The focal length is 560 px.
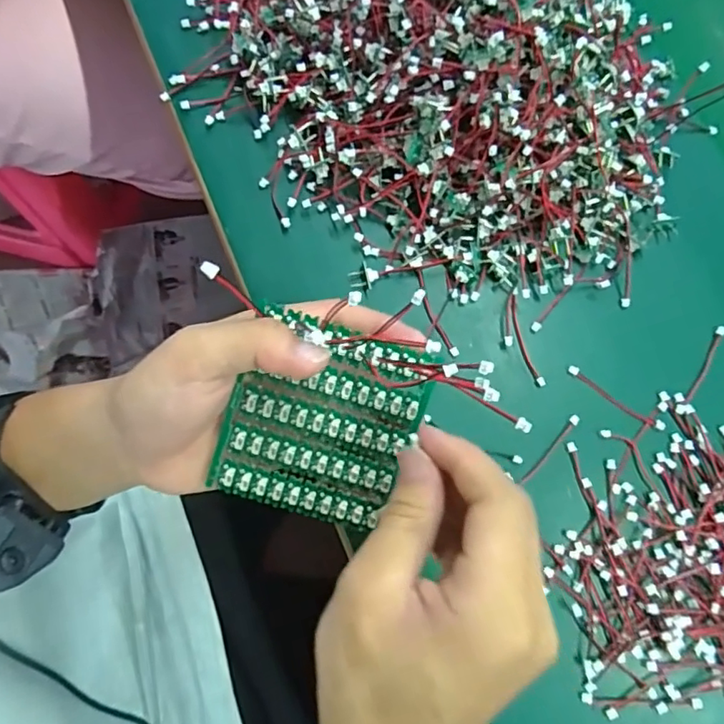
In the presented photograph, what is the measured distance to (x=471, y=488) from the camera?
189 millimetres

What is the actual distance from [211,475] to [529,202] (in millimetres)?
220

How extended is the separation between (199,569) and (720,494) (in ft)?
1.17

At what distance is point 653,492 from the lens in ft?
0.96

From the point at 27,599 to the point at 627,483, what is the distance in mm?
339

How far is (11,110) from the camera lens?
52.0 centimetres

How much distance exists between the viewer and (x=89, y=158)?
56.7 centimetres

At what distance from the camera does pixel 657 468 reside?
296 millimetres

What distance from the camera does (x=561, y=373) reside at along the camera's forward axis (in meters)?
0.31

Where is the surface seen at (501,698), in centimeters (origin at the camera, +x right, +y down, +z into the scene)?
(4.4, 10.7, 17.8)

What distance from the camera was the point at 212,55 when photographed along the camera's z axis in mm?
333

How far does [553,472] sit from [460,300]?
0.347ft

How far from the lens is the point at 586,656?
27.7 cm

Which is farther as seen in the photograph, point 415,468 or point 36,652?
point 36,652

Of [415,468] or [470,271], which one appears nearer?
[415,468]

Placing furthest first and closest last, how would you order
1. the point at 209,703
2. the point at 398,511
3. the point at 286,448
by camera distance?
the point at 209,703 → the point at 286,448 → the point at 398,511

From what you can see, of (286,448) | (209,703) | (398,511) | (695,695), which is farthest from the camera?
(209,703)

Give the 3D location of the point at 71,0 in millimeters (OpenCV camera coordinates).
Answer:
(-272, -338, 523)

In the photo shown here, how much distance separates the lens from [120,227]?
0.84 metres

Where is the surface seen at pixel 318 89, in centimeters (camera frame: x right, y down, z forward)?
(-2.5, -15.7, 32.0)

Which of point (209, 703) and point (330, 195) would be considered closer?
point (330, 195)

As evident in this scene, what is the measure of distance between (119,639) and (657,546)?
1.112 feet

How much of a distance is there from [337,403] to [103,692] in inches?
10.16
